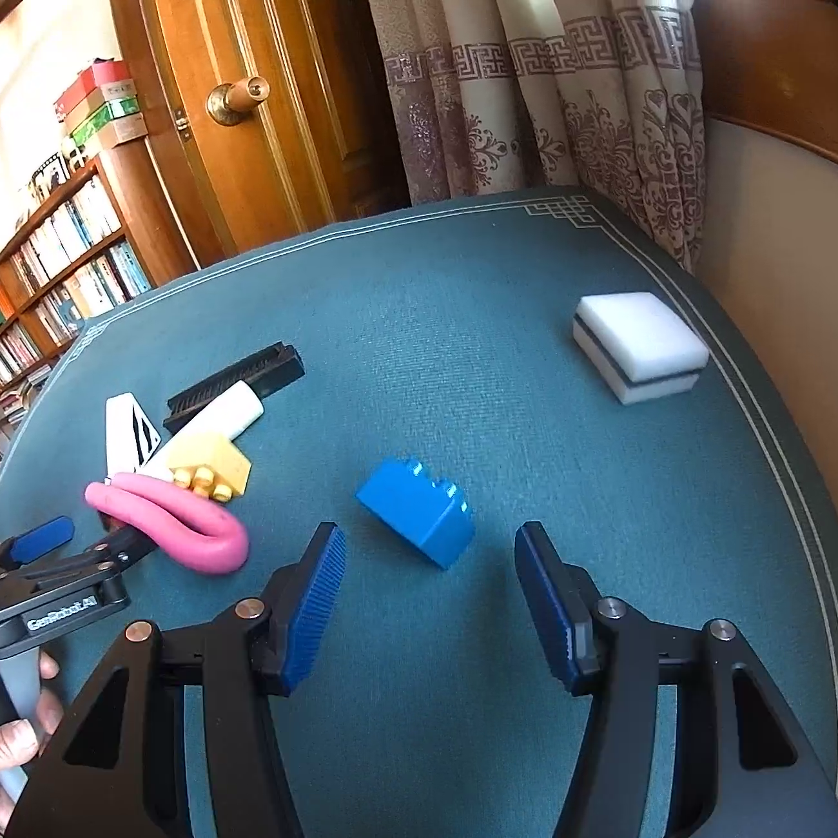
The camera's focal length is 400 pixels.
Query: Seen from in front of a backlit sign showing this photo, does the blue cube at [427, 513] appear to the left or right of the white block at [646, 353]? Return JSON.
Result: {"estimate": "left"}
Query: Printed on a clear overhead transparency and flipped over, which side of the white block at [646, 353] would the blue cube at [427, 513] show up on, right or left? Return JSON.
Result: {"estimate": "right"}
